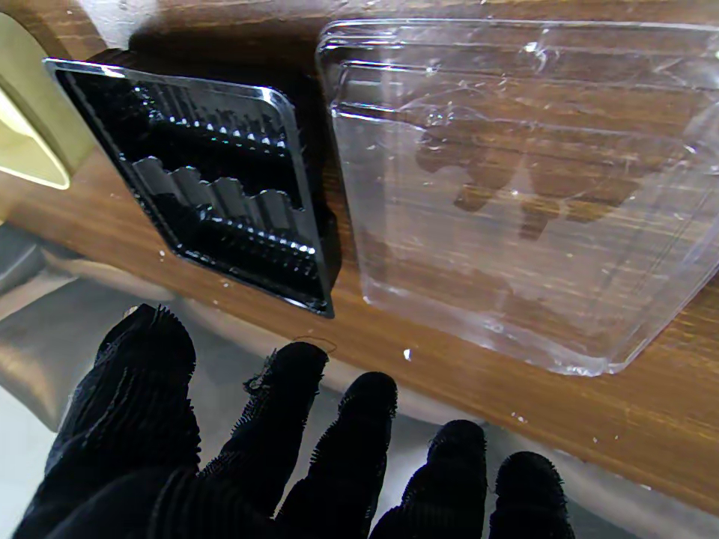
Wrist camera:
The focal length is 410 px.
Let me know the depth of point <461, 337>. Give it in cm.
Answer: 27.4cm
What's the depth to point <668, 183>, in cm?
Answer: 14.5cm
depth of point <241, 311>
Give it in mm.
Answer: 450mm
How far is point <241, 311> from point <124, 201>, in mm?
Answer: 168mm
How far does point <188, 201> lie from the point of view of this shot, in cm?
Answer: 24.0cm
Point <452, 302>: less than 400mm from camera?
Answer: yes
